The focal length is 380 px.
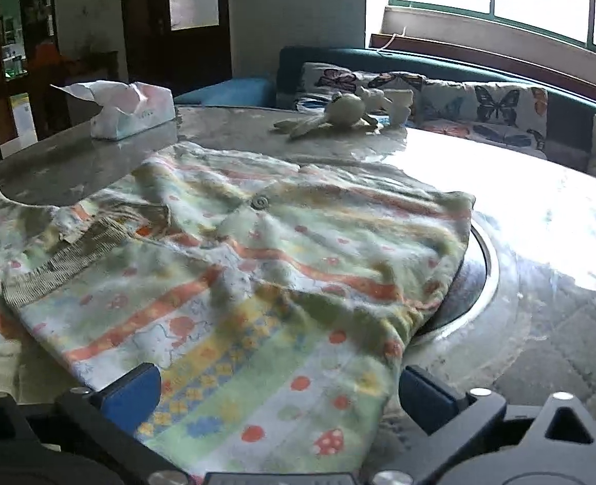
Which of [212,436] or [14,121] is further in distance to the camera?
[14,121]

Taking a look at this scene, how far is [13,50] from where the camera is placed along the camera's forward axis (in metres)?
3.278

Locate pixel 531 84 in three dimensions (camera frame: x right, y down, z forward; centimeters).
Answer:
(106.7, -74.5, 140.9)

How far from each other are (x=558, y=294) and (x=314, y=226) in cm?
19.4

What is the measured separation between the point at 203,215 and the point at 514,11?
2.610 m

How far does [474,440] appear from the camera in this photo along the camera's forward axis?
0.223 ft

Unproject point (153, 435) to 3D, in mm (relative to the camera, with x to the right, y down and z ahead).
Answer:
(-59, 79, 135)

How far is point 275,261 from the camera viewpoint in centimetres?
24.7

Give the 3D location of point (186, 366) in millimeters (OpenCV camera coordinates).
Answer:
(-52, 57, 166)

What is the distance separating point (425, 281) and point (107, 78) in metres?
2.889

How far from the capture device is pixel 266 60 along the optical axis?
196.1 cm

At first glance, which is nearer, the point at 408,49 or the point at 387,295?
the point at 387,295

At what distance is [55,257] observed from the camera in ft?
0.779

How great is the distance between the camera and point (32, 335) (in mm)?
172

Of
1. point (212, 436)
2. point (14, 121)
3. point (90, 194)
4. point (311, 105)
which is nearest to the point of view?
point (212, 436)

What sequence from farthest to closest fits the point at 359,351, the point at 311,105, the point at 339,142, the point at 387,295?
the point at 311,105
the point at 339,142
the point at 387,295
the point at 359,351

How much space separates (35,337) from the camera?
17.0 cm

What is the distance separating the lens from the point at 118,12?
6.898ft

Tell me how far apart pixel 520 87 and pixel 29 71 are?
9.407ft

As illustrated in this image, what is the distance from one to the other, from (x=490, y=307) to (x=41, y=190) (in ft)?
1.509

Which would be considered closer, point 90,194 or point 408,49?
point 90,194

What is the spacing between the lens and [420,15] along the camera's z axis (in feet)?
6.567

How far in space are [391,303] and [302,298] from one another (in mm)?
51
